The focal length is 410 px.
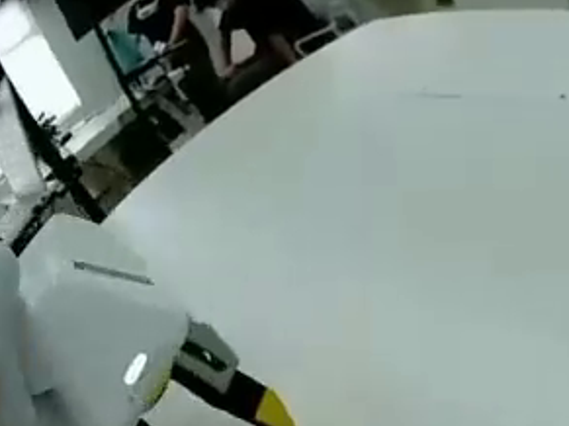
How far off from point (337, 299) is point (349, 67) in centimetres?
62.4

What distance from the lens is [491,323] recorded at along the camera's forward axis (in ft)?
0.769

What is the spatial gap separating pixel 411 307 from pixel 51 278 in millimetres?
236

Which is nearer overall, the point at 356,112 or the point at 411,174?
the point at 411,174

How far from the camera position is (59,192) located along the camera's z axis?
0.763m

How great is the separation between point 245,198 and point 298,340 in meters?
0.258

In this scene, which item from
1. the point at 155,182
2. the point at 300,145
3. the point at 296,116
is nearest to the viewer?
the point at 300,145

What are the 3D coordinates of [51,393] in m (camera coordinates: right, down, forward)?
(-0.073, 0.046, 0.101)

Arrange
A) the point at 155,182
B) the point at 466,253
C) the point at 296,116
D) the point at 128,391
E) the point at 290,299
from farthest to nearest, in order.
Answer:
the point at 155,182
the point at 296,116
the point at 290,299
the point at 466,253
the point at 128,391

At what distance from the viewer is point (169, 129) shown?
2.307 metres

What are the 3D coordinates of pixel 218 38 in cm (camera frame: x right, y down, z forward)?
(-45.1, -105.8, 232.7)

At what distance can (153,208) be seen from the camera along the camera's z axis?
2.169 feet

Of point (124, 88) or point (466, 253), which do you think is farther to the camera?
point (124, 88)

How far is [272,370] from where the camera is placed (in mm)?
290

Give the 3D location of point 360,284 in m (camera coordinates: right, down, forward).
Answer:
(0.060, 0.056, 0.317)

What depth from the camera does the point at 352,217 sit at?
1.282 ft

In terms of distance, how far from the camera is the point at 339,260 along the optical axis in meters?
0.350

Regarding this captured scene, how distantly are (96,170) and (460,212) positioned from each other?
2.228 m

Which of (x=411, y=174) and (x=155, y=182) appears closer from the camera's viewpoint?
(x=411, y=174)

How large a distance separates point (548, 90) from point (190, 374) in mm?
520

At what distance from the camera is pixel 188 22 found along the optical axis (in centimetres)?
226.0

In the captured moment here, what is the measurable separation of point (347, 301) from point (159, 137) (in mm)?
2147

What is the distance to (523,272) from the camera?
25.3 cm
